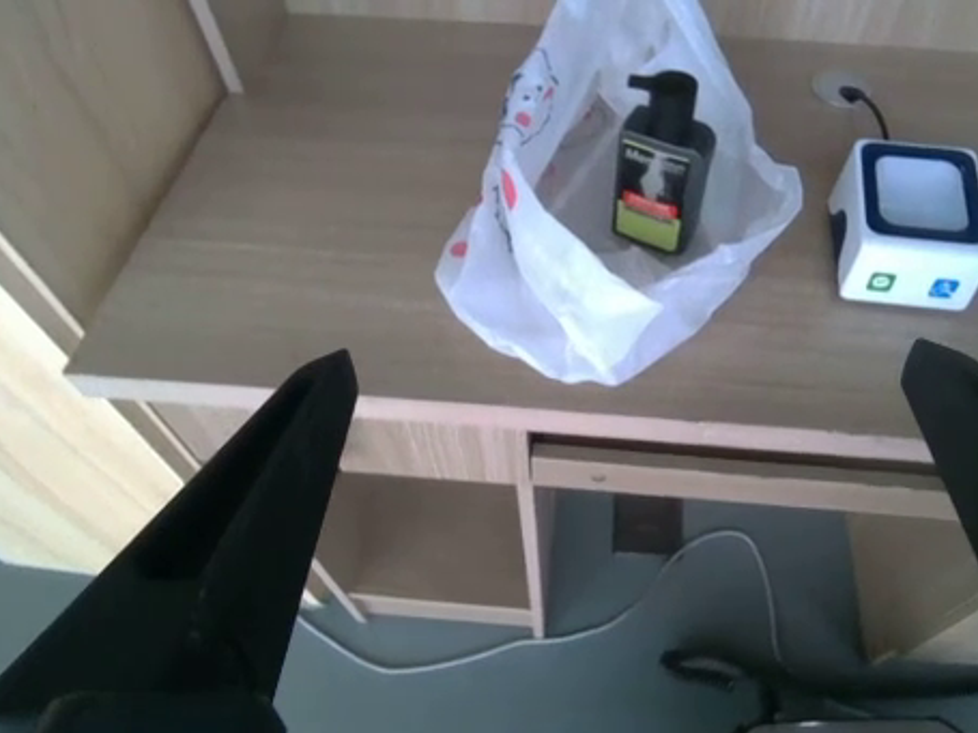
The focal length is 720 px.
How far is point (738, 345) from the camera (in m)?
0.506
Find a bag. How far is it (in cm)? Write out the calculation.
Position in the image: (583, 304)
Endpoints: (502, 118), (748, 267)
Size in the image = √((748 - 502)² + (267 - 118)²) = 288 px
Physical size ≈ 18.4 cm
Depth = focal length · physical size / size in the image = 720 · 18.4 / 288 = 46.0 cm
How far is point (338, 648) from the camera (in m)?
1.071
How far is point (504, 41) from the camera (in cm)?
71.9
